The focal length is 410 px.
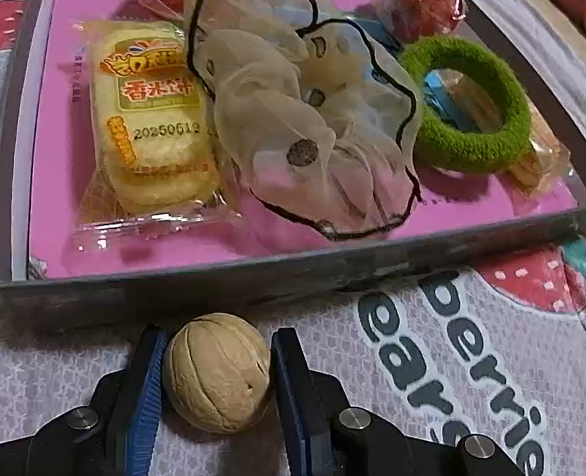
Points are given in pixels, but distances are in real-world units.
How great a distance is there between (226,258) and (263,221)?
18mm

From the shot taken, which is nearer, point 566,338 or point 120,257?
point 120,257

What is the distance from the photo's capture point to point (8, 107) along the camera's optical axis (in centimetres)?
11.1

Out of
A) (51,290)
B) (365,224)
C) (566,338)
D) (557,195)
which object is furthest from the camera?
(557,195)

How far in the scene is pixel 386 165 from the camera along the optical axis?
0.15 metres

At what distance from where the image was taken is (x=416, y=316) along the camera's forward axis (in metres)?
0.15

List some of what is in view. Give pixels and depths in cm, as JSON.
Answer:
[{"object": "rice cracker pack", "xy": [149, 122], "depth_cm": 11.9}, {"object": "walnut", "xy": [218, 374], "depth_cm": 9.9}, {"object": "box", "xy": [297, 265], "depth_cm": 11.5}]

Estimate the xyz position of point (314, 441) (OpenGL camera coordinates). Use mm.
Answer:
(6, -40, -76)

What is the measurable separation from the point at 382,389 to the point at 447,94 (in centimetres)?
18.3

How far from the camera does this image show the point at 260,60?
116mm

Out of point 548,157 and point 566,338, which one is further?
point 548,157

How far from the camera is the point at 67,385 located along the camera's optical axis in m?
0.10

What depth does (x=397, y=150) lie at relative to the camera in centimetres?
15.0

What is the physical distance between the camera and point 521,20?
392mm

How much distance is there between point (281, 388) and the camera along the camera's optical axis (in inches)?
3.93

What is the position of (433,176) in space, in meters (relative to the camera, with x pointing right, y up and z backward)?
(0.067, 0.028, -0.188)

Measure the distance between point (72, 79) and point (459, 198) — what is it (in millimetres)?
185

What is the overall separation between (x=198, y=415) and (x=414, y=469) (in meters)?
0.06
